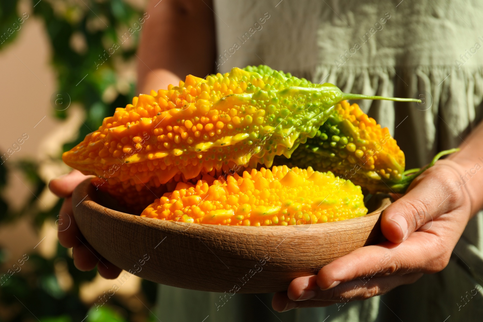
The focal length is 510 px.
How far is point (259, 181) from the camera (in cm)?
35.8
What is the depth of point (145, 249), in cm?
32.7
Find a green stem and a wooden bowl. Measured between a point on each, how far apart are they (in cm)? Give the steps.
Green stem: at (378, 97), depth ≈ 39.6 cm
Wooden bowl: at (219, 247), depth ≈ 31.3 cm
Difference across the image ≈ 15.6 cm
Depth difference = 39.6 - 31.3 = 8.3 cm
Distance = sqrt(difference across the image^2 + depth difference^2) = sqrt(15.6^2 + 8.3^2) = 17.7 cm
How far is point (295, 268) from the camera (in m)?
0.33
